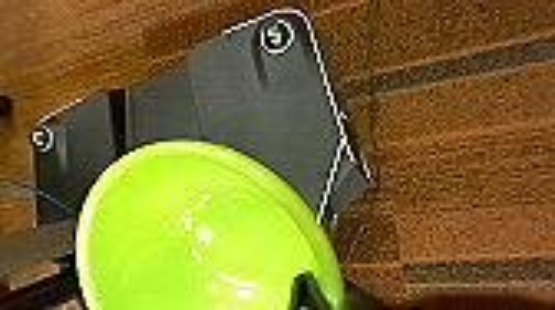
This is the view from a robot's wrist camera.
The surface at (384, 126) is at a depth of 27 in.
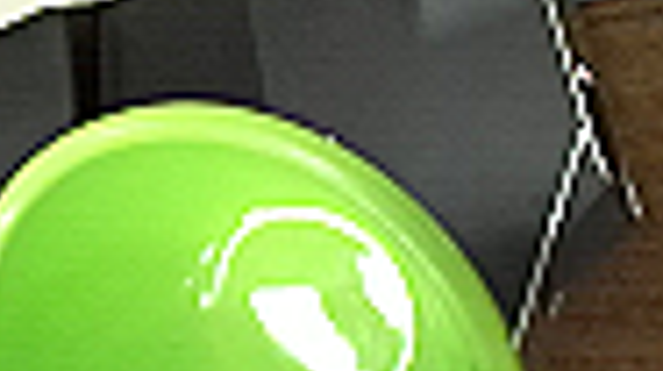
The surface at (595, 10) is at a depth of 25 in.
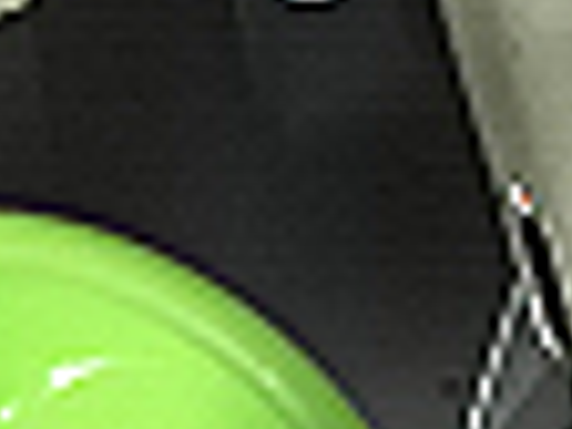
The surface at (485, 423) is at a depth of 16 in.
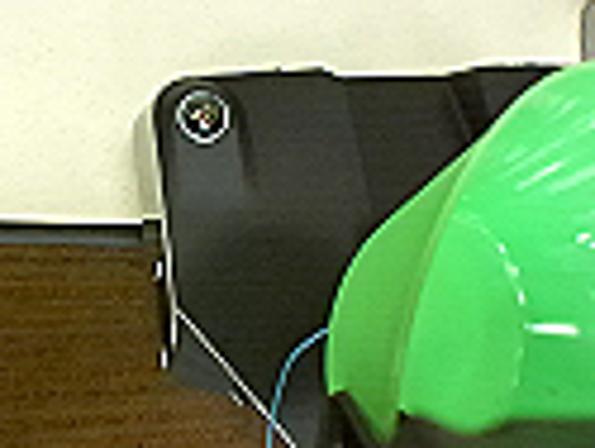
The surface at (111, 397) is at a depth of 25 in.
